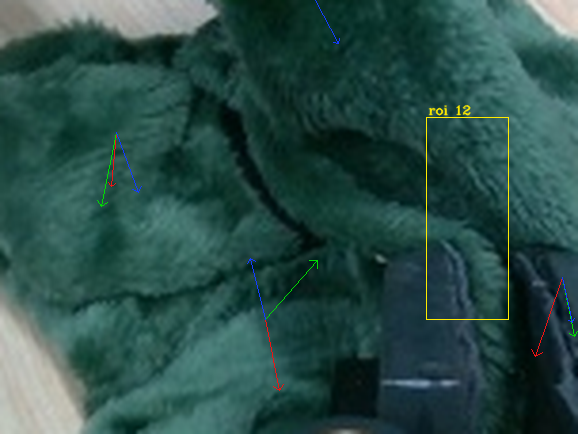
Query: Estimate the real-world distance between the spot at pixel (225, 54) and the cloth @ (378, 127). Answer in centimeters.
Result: 8.1 centimeters
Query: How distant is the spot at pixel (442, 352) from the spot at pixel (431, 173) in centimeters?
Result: 3.7 centimeters
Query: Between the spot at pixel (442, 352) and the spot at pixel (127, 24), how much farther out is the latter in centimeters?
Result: 15.7 centimeters
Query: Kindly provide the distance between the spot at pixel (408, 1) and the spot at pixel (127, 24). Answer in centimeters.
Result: 14.5 centimeters
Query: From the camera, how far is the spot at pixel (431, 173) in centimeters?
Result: 10.8 centimeters
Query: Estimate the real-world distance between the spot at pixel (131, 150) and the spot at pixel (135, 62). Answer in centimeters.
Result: 2.5 centimeters
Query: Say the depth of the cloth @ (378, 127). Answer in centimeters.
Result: 11.1 centimeters
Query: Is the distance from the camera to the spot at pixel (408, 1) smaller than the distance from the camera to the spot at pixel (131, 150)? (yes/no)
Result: Yes
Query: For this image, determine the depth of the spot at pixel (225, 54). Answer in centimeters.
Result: 18.5 centimeters
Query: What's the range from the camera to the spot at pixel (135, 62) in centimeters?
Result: 19.2 centimeters
